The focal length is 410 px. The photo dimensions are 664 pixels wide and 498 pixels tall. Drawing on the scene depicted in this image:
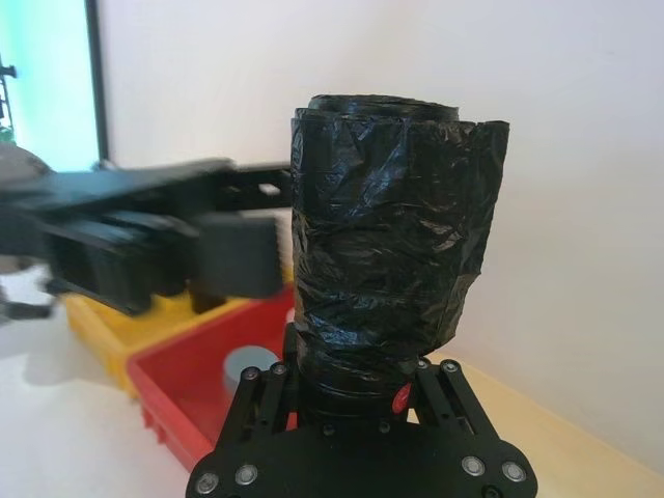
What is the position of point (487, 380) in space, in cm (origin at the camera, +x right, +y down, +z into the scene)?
(15.6, 13.3, 41.0)

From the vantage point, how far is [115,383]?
42.6 centimetres

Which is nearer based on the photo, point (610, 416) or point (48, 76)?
point (610, 416)

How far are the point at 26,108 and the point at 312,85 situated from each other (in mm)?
1169

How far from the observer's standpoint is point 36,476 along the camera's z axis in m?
0.34

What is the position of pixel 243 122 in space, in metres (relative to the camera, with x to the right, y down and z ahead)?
(-0.139, -0.197, 0.634)

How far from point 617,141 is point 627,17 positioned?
0.10 meters

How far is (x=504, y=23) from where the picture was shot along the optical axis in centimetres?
38.0

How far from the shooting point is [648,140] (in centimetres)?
33.4

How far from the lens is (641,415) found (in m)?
0.39

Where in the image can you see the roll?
[390,249]

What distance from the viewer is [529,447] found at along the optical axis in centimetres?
39.4

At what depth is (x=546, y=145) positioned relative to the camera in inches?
14.98

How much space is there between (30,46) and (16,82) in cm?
23.0

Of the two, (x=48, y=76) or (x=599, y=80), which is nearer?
(x=599, y=80)

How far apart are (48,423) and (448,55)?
1.739 feet

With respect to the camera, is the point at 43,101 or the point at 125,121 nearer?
the point at 125,121

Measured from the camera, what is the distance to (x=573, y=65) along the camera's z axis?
0.35 metres
